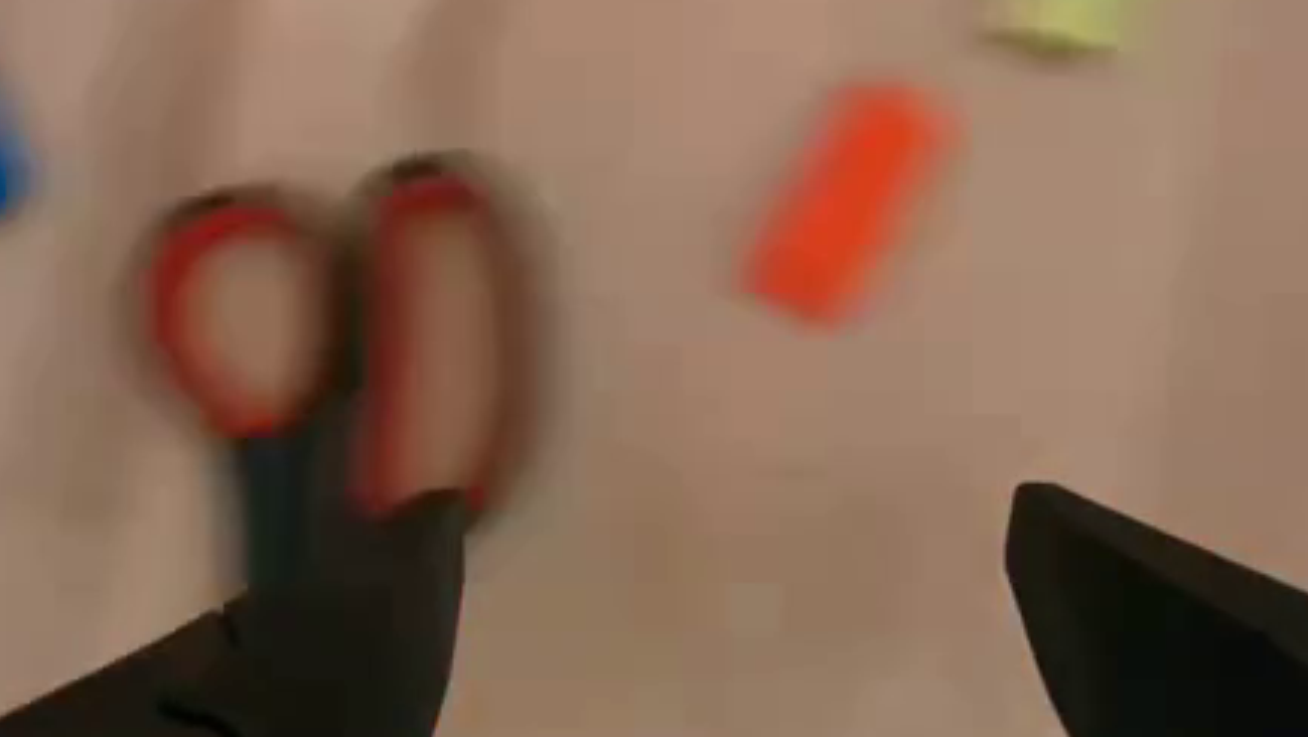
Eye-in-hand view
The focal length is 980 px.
Estimate where the red-handled scissors is relative to the camera in 3D, returning x, y, z in inches with axes x right, y down, z forward.
(-2.2, 0.1, 7.3)
Give the 3D coordinates of the red eraser relative to the camera origin, in inches, with the axis convention x right, y down, z forward.
(1.6, -1.2, 7.4)
